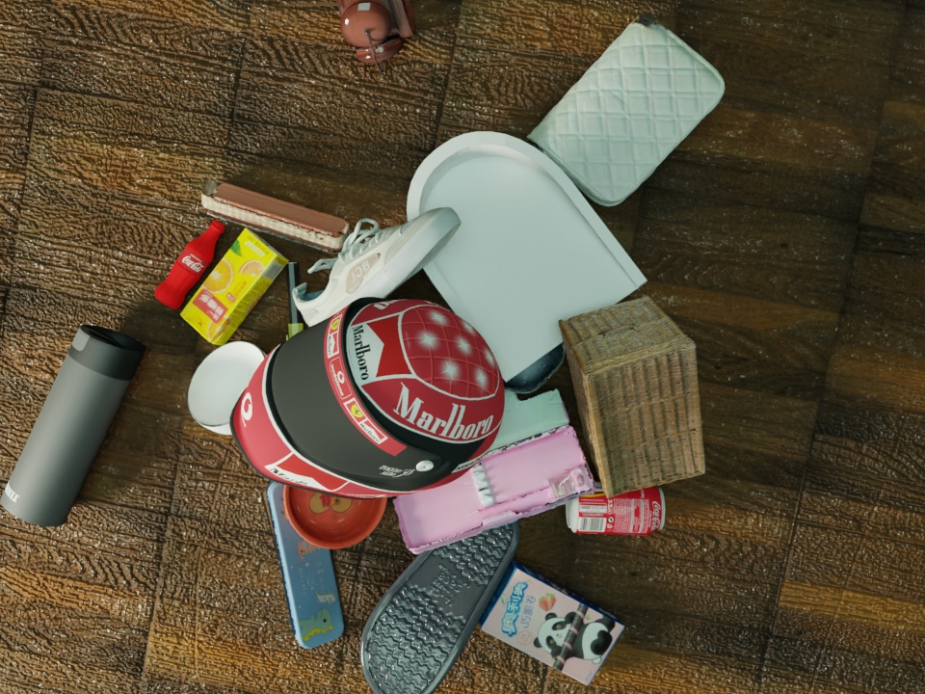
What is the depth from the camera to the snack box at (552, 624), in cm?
106.1
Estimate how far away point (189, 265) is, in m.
1.061
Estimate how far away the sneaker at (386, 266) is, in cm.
99.9
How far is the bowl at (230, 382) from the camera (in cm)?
105.9
